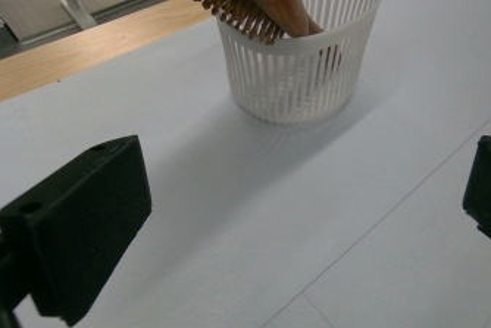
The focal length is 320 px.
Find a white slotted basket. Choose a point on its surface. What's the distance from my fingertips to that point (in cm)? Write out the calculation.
Where the fingertips would meet: pixel (300, 162), depth: about 10.8 cm
White slotted basket: pixel (294, 77), depth: about 23.6 cm
Forward = object depth - fingertip depth = 23.6 - 10.8 = 12.8 cm
Right of the fingertips: about 0.1 cm
Down from the fingertips: about -6.9 cm
Distance = sqrt(forward^2 + right^2 + down^2) = sqrt(12.8^2 + 0.1^2 + (-6.9)^2) = 14.5 cm
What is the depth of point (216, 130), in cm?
28.3
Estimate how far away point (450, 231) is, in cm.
24.0
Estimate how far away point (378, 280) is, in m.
0.22
